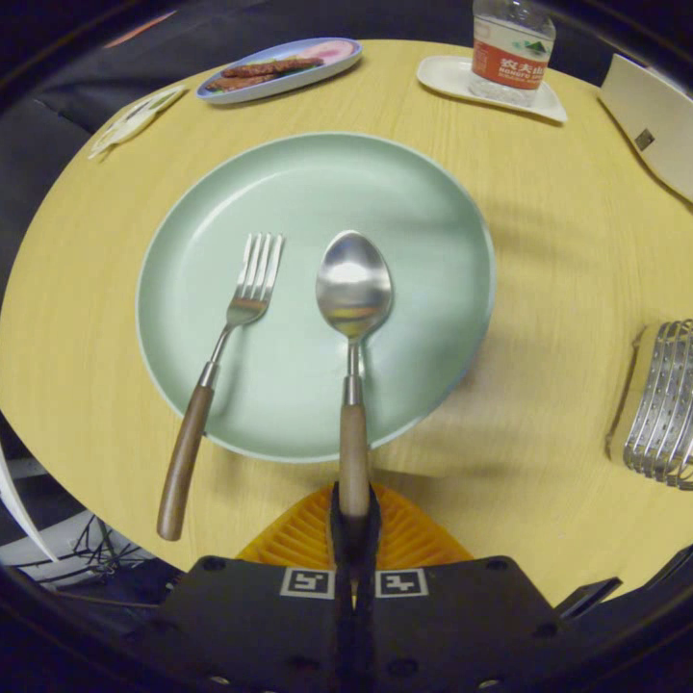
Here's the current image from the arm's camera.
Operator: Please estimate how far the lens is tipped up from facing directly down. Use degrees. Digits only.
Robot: 11
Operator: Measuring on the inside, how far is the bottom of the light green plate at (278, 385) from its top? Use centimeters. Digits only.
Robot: 2.0
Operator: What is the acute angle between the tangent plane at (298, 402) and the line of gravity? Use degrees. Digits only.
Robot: 82
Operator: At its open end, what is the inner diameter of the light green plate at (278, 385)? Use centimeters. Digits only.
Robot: 19.3
